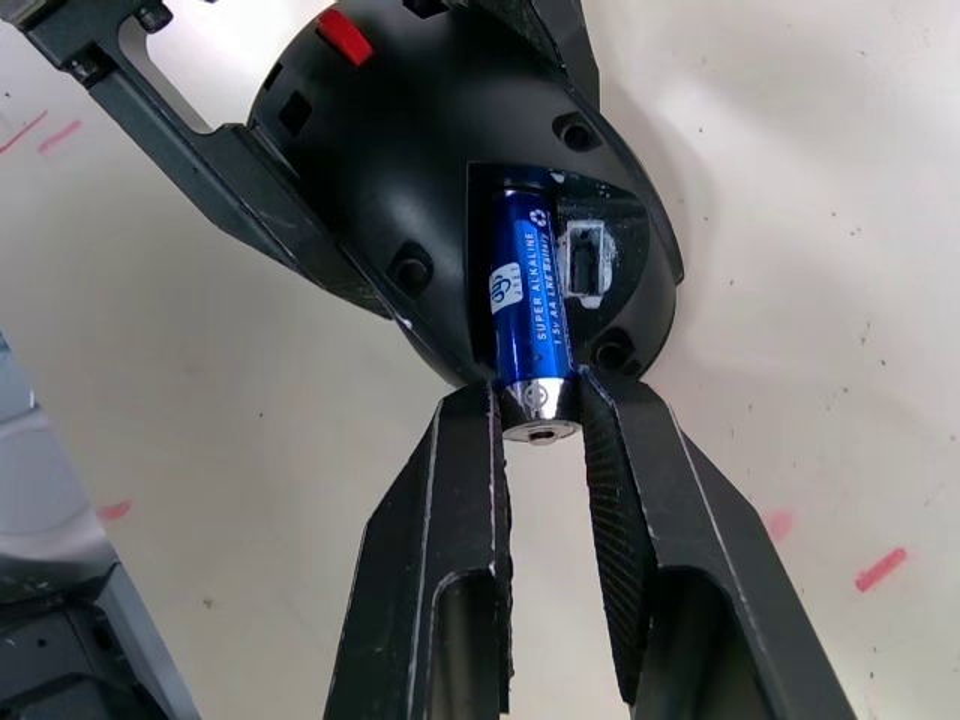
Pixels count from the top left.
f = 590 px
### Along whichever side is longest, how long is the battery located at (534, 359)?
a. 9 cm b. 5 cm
b

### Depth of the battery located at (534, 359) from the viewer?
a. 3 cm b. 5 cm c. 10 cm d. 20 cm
c

